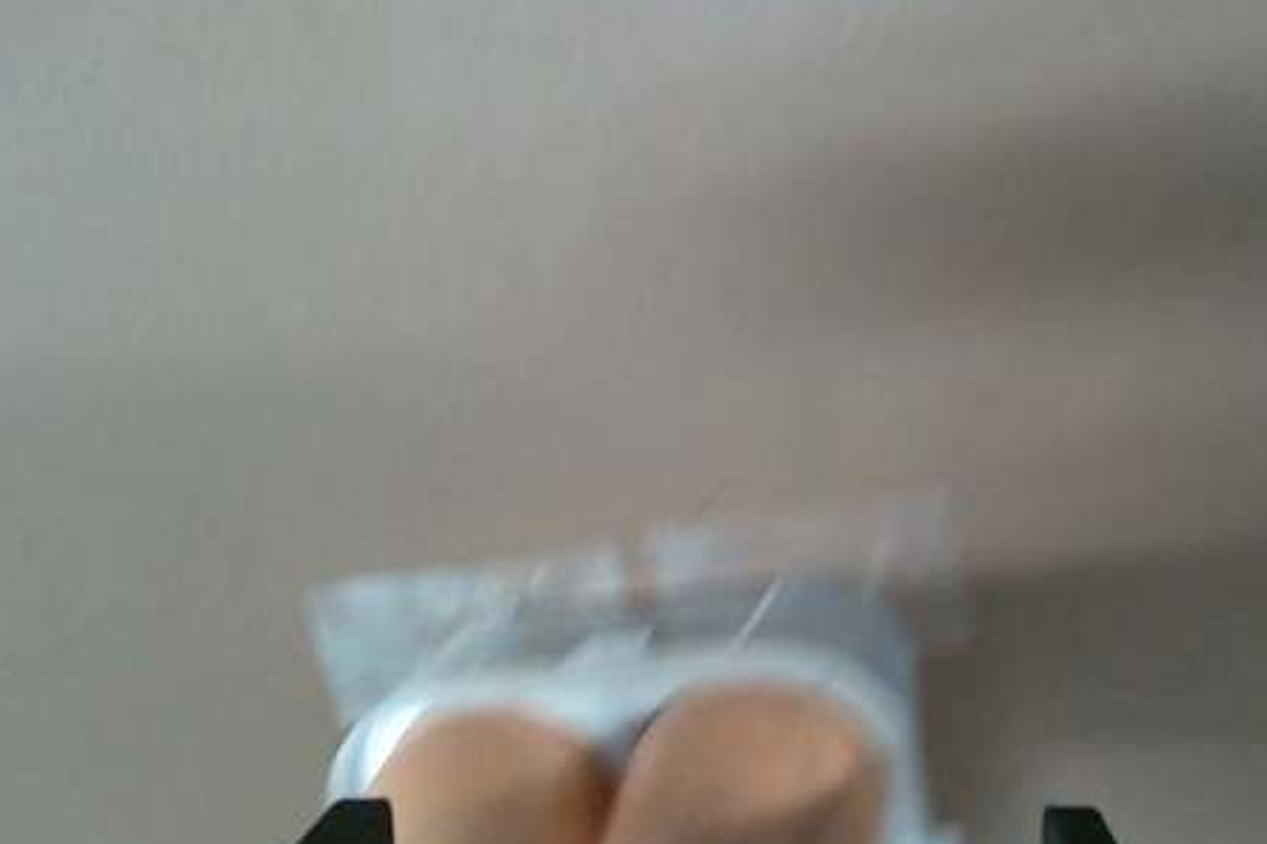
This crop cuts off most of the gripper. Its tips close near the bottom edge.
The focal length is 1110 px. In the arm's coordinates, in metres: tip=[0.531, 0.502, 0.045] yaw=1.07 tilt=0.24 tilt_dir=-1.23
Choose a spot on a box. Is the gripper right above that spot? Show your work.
Box: at (654, 685)
Spot straight below the gripper: (727, 830)
Offset right in the picture ≈ -0.015 m
Offset up in the picture ≈ 0.015 m
Picture right, in the arm's axes = (cos(yaw), sin(yaw)) = (cos(1.07), sin(1.07)) = (0.480, 0.877)
Picture up, in the arm's axes = (-sin(yaw), cos(yaw)) = (-0.877, 0.480)
Move = offset right · picture right + offset up · picture up = -0.015 · (0.480, 0.877) + 0.015 · (-0.877, 0.480) = (-0.020, -0.006) m
Target = tip + move = (0.531, 0.502) + (-0.020, -0.006) = (0.511, 0.496) m
Length of the move = √((-0.020)² + (-0.006)²) = 0.021 m
Lined up (within 0.02 m)? 0.021 ≥ 0.02, so no
